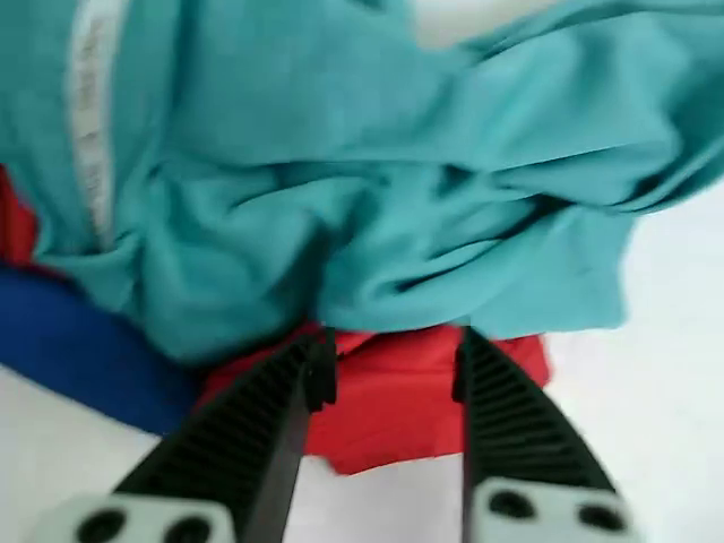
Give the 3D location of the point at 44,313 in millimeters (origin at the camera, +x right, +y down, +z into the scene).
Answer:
(-122, 17, 197)

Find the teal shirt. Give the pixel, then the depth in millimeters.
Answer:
(396, 169), 179 millimeters

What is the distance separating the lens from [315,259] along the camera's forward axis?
0.621 ft

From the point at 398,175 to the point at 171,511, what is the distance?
0.432ft

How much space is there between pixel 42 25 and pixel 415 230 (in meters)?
0.131

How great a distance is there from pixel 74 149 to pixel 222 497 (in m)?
0.136

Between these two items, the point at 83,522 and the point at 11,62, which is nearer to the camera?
the point at 83,522

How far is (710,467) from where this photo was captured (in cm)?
24.6

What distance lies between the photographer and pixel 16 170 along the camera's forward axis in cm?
17.3

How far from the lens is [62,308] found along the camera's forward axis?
0.653 feet

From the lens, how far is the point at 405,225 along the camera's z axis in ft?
0.566

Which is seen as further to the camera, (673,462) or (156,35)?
(673,462)

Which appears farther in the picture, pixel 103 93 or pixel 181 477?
pixel 103 93

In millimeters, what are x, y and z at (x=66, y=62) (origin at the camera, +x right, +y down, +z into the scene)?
(-91, -64, 157)

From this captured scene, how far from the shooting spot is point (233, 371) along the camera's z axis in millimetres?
205

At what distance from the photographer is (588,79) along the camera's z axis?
0.582ft

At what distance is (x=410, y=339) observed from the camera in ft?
0.611

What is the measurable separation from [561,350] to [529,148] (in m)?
0.102
